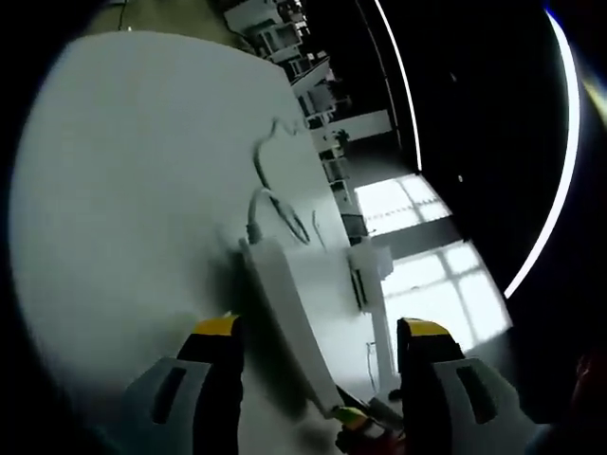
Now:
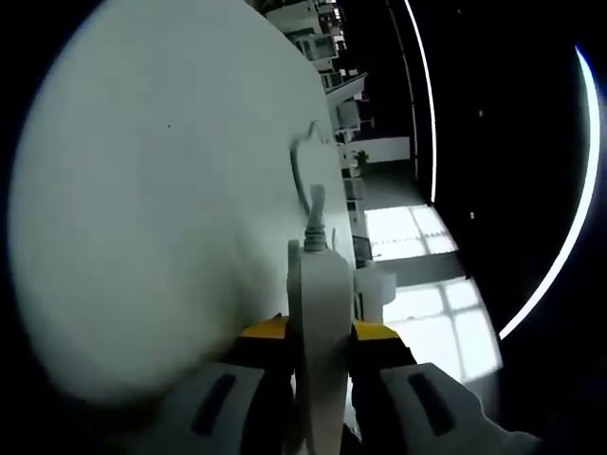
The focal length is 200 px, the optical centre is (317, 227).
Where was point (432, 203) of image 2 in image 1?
[420, 171]
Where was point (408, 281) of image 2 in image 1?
[405, 251]
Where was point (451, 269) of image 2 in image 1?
[448, 234]
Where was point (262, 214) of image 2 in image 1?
[231, 214]
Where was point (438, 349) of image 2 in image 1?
[447, 315]
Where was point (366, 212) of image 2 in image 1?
[356, 190]
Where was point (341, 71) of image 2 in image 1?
[309, 55]
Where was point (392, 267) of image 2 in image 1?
[386, 240]
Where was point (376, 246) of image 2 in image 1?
[369, 222]
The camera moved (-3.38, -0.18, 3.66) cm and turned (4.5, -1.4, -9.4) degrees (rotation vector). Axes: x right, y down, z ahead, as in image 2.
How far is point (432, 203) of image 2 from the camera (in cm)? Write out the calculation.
Match in image 1: (420, 171)
Lens distortion: too large to triangulate
Estimated depth ~ 411.6 cm
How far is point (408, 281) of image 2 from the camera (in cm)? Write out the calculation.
Match in image 1: (405, 251)
Lens distortion: too large to triangulate
Estimated depth ~ 290.1 cm
